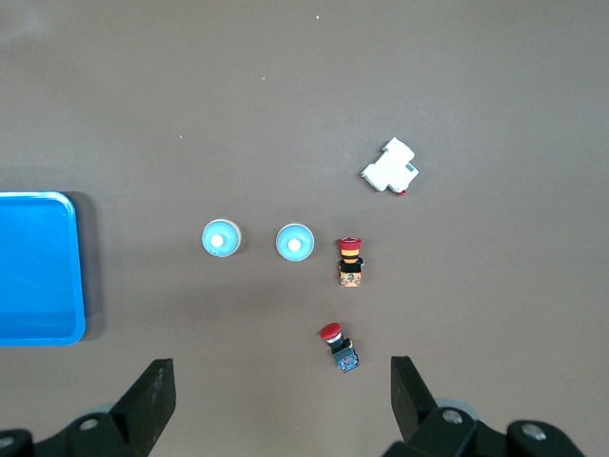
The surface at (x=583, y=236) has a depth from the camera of 61 centimetres.
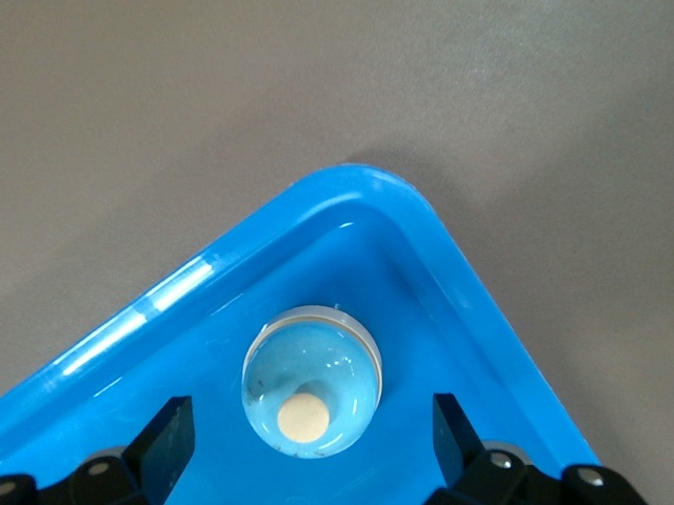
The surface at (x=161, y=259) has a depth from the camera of 20 centimetres.
